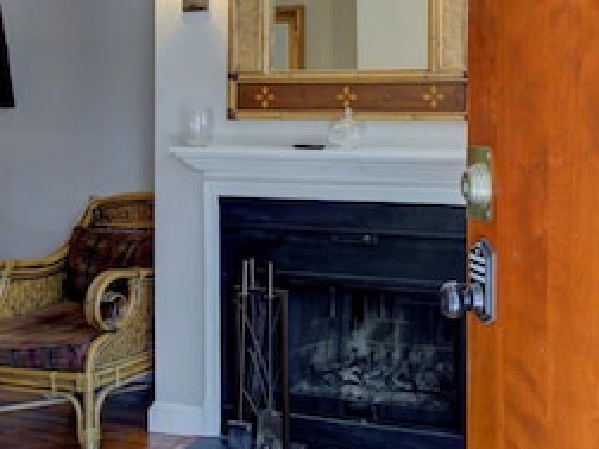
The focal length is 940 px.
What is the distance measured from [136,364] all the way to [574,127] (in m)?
3.06

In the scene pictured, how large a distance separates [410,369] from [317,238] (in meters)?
0.60

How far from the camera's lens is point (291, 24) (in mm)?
3593

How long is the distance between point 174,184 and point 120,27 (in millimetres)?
1021

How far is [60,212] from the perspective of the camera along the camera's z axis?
15.2ft

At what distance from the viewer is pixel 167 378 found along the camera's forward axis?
3.87m

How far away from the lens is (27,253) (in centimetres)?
472

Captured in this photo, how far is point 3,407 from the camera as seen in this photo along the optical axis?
12.9ft

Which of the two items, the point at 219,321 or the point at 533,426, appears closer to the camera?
the point at 533,426

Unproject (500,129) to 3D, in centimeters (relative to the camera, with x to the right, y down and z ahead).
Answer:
(26, -12, 121)

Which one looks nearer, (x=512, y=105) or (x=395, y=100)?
(x=512, y=105)

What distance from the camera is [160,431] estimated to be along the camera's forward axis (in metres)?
3.86

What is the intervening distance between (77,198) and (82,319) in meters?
0.86

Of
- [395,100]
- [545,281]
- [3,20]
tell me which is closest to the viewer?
[545,281]

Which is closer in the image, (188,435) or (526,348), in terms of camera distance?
(526,348)

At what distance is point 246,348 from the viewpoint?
12.0 ft

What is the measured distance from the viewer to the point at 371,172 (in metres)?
3.42

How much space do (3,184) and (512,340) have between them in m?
3.97

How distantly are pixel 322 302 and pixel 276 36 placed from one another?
106 centimetres

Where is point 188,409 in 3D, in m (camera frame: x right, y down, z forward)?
(-0.45, 0.73, 3.83)

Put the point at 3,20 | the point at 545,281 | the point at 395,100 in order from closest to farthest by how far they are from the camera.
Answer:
1. the point at 545,281
2. the point at 395,100
3. the point at 3,20

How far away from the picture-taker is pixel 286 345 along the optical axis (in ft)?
11.8

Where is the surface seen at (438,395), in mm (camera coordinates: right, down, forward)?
(505, 617, 3542)
